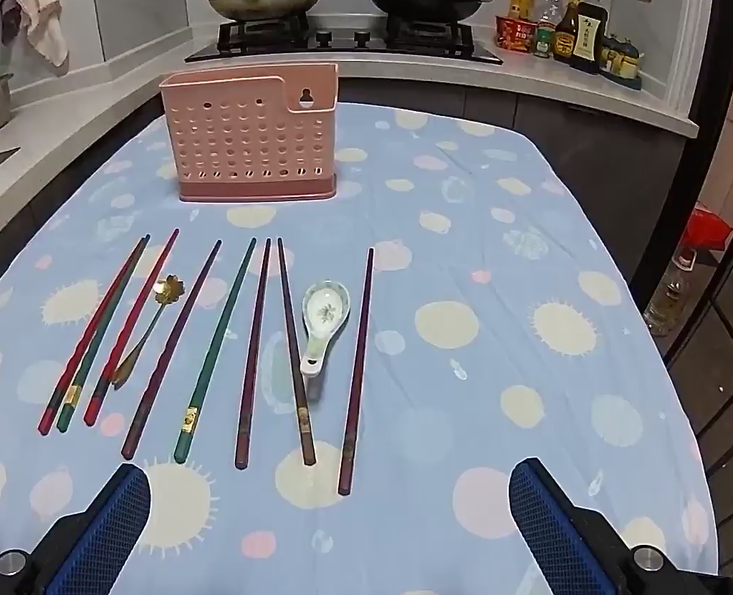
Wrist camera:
the spot at pixel [260, 279]–the spot at pixel [467, 130] distance (meters): 0.458
the spot at pixel [549, 538] distance from viewpoint (meters): 0.085
depth to the spot at pixel [174, 113] (meters): 0.415
far object the spot at pixel [77, 487] vs the spot at pixel [440, 198]: spot at pixel [440, 198]
the spot at pixel [260, 279] compared to the spot at pixel [467, 130], nearer: spot at pixel [260, 279]
camera depth of the spot at pixel [152, 254] (meters): 0.404
